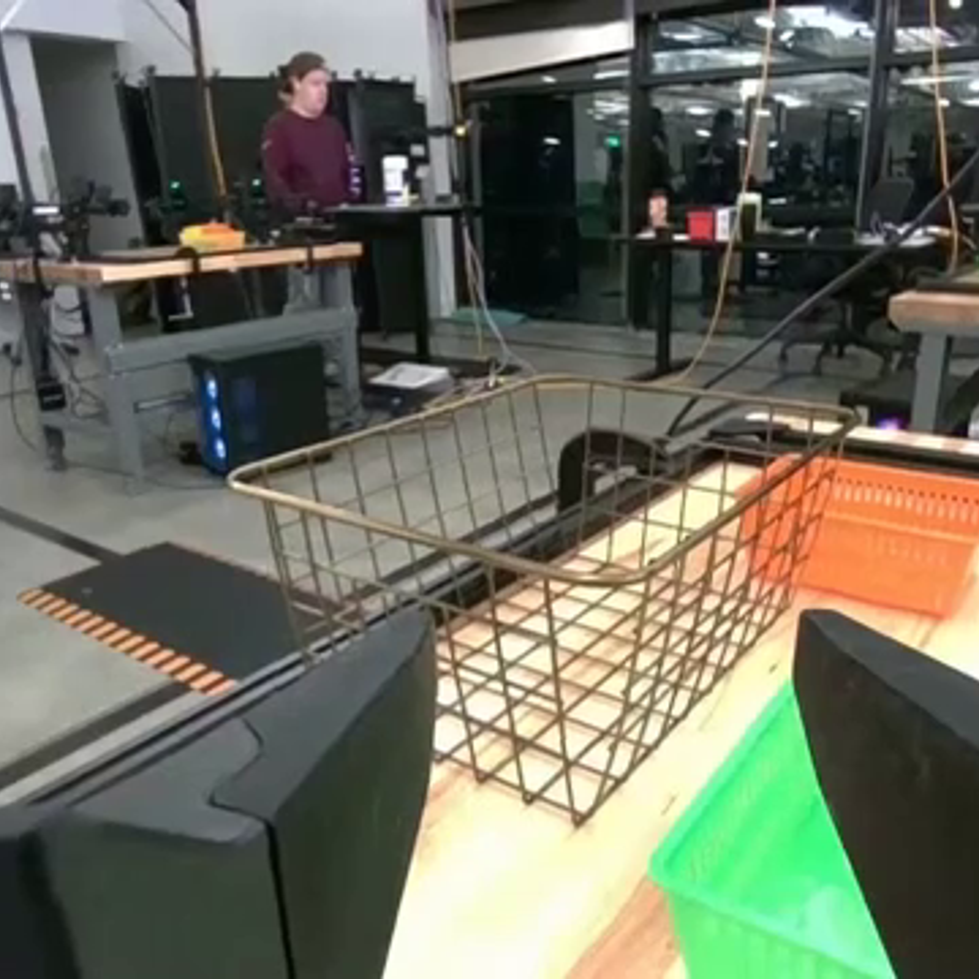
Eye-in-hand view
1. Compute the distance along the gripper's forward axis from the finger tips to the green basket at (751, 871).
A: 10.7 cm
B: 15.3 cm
B
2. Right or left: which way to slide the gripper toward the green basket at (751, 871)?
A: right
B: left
A
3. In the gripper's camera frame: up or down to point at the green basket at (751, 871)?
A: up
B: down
B
